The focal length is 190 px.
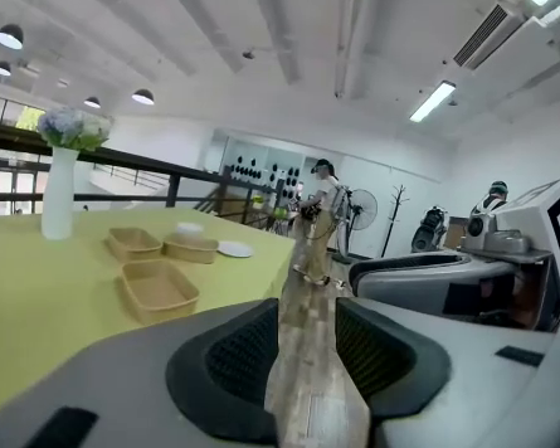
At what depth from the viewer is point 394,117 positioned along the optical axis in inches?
129.01

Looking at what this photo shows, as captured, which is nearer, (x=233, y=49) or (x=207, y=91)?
(x=233, y=49)

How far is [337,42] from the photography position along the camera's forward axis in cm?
198.4

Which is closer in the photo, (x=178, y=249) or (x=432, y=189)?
(x=178, y=249)

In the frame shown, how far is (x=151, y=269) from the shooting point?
1.316 ft

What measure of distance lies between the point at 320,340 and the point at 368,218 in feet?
9.35

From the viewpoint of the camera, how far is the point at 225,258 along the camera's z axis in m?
0.65

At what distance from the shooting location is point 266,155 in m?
5.77

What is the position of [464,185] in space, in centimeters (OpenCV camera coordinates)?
(357.0, -68.0, 260.2)

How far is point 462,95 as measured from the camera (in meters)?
1.75

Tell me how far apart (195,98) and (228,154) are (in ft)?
6.31

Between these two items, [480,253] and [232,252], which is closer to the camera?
[480,253]

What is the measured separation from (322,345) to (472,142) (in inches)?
175.07

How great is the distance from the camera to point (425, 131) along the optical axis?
313.5cm

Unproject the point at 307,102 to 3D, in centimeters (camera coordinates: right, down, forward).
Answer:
(56.0, -273.7, 372.9)

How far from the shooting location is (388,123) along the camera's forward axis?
10.939 feet

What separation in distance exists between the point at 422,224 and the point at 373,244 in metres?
1.38
